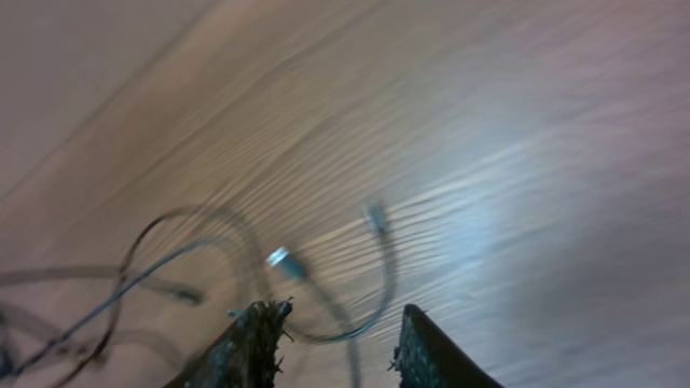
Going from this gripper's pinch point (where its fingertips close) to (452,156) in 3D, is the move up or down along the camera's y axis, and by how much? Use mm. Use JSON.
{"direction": "up", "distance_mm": 68}

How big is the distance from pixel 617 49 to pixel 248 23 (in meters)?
0.404

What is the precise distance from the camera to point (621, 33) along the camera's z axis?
275 millimetres

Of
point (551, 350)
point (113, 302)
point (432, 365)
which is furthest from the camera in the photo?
point (113, 302)

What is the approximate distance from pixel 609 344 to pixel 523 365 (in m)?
0.065

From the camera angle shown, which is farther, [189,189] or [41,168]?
[41,168]

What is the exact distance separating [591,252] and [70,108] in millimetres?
755

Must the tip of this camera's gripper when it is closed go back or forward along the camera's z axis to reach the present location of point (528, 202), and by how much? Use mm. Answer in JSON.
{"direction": "forward", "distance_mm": 200}

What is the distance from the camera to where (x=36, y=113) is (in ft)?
1.899

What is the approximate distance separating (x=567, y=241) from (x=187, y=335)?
1.500 ft

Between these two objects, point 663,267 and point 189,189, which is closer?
point 663,267

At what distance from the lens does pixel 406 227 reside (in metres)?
0.341

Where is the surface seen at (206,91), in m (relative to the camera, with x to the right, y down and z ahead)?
(-0.189, -0.140, 0.486)

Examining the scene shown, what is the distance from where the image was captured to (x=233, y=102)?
1.514 ft

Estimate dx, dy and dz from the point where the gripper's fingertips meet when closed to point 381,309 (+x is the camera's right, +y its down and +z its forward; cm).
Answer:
(3.9, 8.2, 25.1)

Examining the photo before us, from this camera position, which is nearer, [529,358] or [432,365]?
[432,365]

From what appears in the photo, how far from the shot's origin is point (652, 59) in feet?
0.869

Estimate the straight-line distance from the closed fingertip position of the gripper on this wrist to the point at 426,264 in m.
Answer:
0.250

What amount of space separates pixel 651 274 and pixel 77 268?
0.771m

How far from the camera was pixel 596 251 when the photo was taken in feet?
0.888

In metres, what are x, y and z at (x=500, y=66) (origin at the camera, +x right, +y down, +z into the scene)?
(0.143, -0.113, 0.314)

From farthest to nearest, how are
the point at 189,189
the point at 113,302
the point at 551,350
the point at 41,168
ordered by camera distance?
the point at 41,168, the point at 113,302, the point at 189,189, the point at 551,350

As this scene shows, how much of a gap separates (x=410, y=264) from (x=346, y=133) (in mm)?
153

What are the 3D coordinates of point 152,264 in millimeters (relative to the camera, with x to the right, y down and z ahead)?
(-278, 106, 510)

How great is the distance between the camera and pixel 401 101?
0.354 meters

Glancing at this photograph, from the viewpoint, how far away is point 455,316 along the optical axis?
314mm

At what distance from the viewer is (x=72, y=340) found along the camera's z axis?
23.21 inches
